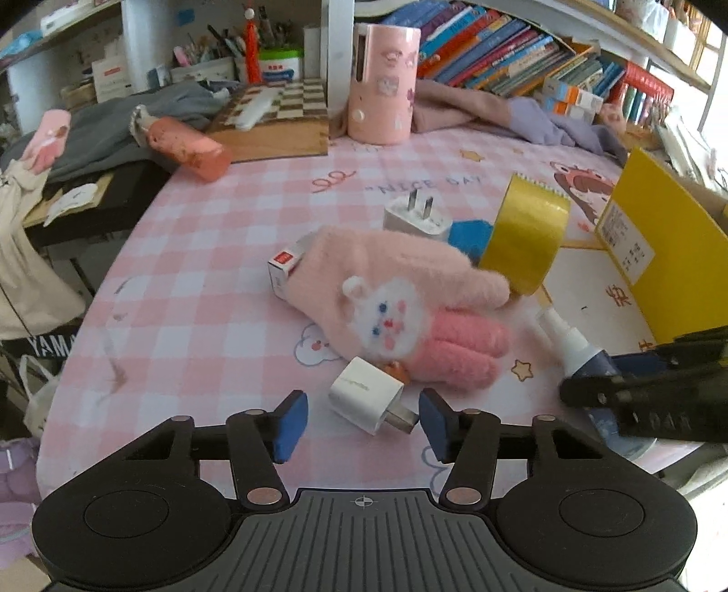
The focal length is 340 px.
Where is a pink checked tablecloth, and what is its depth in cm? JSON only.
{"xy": [191, 273], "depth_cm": 23.6}
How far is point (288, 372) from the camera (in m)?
0.190
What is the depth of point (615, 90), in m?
0.504
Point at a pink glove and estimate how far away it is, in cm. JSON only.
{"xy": [401, 305], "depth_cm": 17.2}
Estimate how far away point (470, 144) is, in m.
0.433
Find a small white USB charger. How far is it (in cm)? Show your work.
Pixel: (371, 395)
Edge pixels: (337, 378), (414, 425)
Span in the image = sqrt((414 - 337)^2 + (425 - 378)^2) = 90 px
Real span: about 4.3 cm
Depth = focal length * real span / span in the image = 340 * 4.3 / 90 = 16.2 cm
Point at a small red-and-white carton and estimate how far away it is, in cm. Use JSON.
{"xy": [285, 269], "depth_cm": 20.3}
